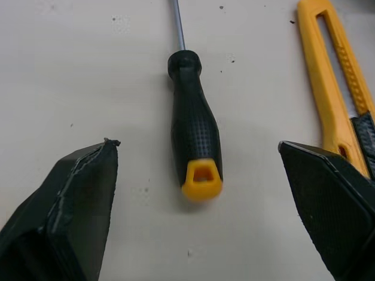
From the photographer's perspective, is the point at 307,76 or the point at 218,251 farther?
the point at 307,76

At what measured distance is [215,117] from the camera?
0.438 ft

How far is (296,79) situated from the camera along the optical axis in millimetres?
148

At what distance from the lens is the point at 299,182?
84 mm

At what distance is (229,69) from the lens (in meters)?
0.15

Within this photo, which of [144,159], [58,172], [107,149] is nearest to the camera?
[58,172]

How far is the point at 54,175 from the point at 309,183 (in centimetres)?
7.9

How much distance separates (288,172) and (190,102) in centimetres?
6.2

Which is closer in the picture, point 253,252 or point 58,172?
point 58,172

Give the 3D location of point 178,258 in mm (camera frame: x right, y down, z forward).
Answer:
(-4, 55, 109)

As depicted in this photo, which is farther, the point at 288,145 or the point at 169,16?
the point at 169,16

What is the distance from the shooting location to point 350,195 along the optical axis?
0.06 meters

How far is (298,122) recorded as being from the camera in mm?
136

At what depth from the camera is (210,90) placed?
0.14 metres

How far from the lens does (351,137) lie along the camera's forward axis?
131 mm

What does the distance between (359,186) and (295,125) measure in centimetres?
7.9

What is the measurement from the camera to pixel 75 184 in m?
0.06

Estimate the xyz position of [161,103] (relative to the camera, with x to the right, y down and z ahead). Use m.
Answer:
(-0.015, -0.022, 0.139)

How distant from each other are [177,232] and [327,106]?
11.4 centimetres

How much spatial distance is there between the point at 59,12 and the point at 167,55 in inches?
3.67

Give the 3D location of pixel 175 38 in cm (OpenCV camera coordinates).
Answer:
(-0.8, -7.0, 15.8)

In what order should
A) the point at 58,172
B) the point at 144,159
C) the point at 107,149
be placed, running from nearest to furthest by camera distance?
the point at 58,172 < the point at 107,149 < the point at 144,159

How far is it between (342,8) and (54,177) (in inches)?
8.40
